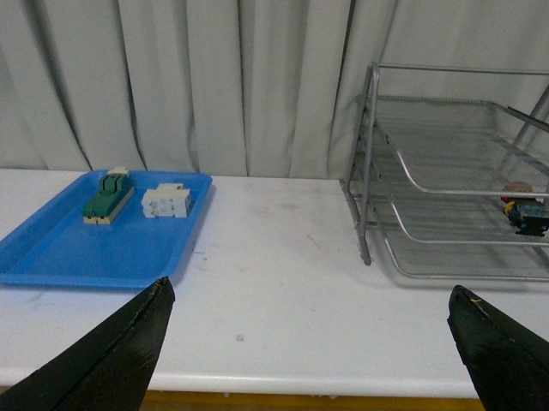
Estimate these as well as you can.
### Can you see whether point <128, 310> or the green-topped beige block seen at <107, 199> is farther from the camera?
green-topped beige block seen at <107, 199>

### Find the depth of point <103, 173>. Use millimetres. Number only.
721

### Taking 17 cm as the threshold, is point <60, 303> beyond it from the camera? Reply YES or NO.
YES

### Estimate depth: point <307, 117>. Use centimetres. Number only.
66.0

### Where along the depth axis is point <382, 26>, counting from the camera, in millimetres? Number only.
578

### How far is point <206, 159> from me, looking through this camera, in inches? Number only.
28.9

